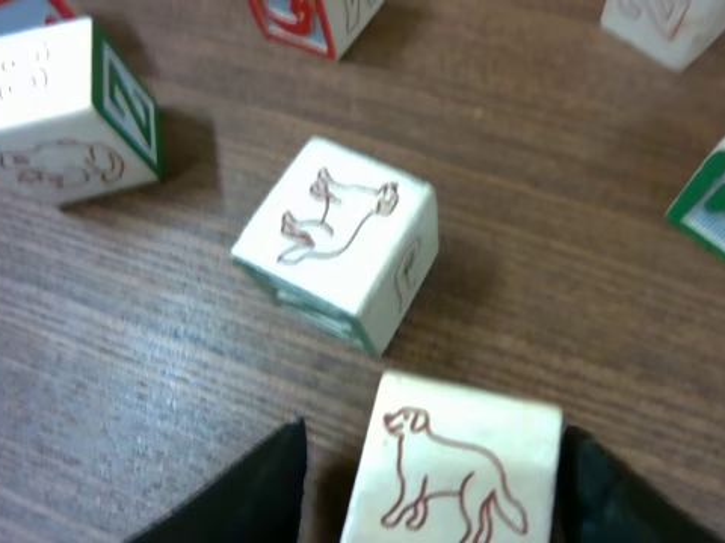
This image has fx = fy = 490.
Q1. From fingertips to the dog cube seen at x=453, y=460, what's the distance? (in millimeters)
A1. 18 millimeters.

